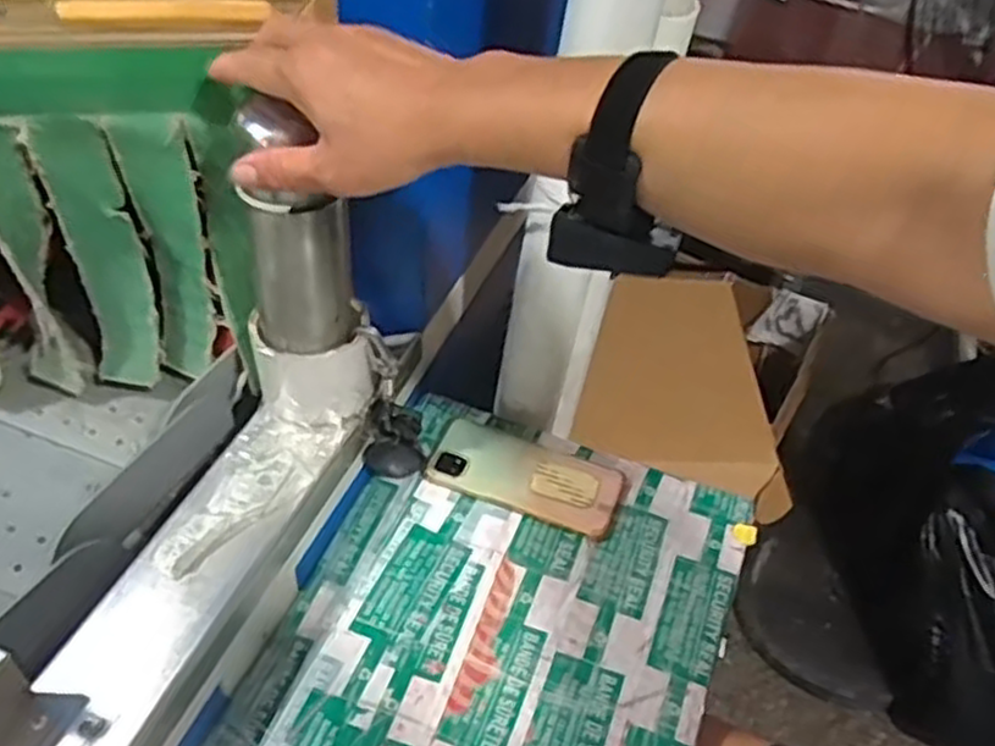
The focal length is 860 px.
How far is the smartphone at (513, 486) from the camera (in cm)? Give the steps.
Opposite edges: (437, 446), (616, 509)
Physical size across the view ≈ 16.6 cm
Size in the image = sqrt((616 - 437)^2 + (509 - 446)^2) = 190 px
Depth = focal length * physical size / size in the image = 860 * 16.6 / 190 = 75.1 cm
